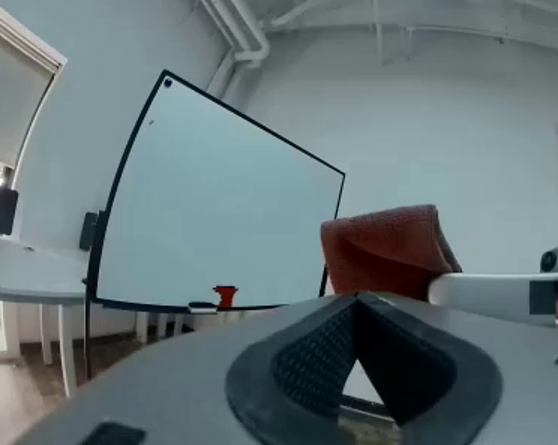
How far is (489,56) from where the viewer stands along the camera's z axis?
1184mm

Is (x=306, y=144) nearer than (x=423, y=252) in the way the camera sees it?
No

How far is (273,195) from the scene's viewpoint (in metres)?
1.24

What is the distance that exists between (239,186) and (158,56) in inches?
56.88

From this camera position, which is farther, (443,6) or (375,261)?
(443,6)

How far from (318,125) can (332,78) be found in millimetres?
571

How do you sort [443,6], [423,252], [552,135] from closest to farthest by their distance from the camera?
[423,252], [552,135], [443,6]

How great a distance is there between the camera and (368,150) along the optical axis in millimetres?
1710

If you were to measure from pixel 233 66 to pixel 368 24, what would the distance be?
5.225ft

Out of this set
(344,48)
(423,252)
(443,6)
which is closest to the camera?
(423,252)

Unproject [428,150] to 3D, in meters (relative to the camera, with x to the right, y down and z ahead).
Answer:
(1.167, -0.560, 1.464)

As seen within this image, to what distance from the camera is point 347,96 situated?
6.110 feet

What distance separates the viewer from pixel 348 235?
0.437 feet

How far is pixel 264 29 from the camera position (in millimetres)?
2098

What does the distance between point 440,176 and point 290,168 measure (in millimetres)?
1165

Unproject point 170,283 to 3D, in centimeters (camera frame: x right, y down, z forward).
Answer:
(-46.6, 26.4, 98.8)

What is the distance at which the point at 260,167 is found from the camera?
115.8 centimetres

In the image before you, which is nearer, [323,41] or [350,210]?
[350,210]

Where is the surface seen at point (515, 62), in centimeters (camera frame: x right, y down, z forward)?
(220.0, -154.1, 104.3)

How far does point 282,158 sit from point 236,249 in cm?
53.5

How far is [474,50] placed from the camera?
4.148 feet

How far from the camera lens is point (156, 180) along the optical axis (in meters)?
0.90

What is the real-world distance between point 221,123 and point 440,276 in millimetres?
1071
